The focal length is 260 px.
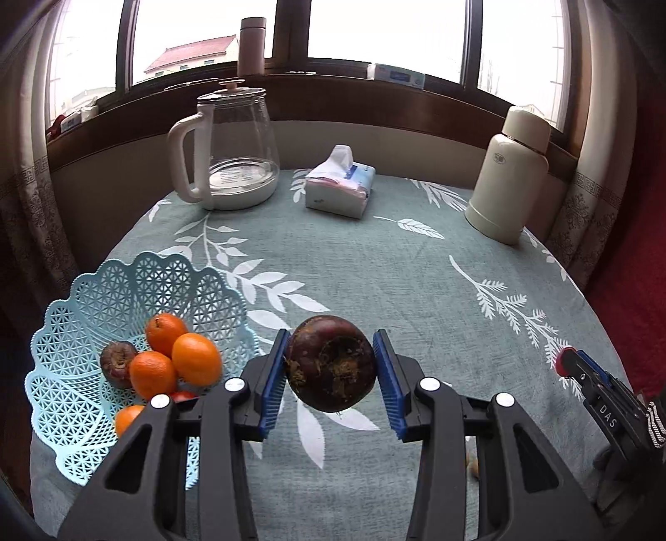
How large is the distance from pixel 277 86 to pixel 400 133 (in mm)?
312

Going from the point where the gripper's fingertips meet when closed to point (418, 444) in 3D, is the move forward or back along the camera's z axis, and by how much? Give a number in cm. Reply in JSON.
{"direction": "forward", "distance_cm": 2.4}

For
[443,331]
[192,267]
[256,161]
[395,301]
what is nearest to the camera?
[192,267]

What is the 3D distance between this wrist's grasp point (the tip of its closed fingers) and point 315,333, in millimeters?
32

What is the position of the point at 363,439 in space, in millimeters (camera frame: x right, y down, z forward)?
(24, 122, 158)

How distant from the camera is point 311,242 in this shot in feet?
1.051

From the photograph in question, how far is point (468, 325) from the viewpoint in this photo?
0.801ft

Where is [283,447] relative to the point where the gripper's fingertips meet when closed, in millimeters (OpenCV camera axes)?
(-33, 89, 17)

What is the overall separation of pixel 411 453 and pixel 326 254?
9.11 inches

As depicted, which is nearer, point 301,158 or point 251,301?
point 251,301

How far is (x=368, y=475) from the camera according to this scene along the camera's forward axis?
0.136m

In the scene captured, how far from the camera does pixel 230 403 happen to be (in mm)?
68

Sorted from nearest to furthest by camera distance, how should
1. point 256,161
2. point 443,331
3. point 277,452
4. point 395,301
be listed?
point 277,452, point 443,331, point 395,301, point 256,161

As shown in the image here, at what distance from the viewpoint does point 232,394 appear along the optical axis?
7.1cm

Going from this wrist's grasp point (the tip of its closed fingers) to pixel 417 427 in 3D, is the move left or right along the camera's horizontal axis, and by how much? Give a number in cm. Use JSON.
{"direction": "right", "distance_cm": 2.6}

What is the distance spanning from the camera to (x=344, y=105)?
0.496 metres

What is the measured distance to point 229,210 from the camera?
38.0 cm

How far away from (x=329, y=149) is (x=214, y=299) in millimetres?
487

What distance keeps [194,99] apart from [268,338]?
0.577 metres

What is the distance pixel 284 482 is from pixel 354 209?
349 millimetres

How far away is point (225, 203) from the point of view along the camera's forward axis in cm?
37.1

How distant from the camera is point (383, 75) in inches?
17.76

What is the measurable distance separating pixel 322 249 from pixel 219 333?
16.5 cm

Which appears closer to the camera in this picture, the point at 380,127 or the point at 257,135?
the point at 257,135

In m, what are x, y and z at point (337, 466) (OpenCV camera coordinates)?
(0.005, 0.135, 0.141)

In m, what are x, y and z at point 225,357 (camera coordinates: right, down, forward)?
(-0.082, 0.066, 0.180)

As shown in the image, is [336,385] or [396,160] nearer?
[336,385]
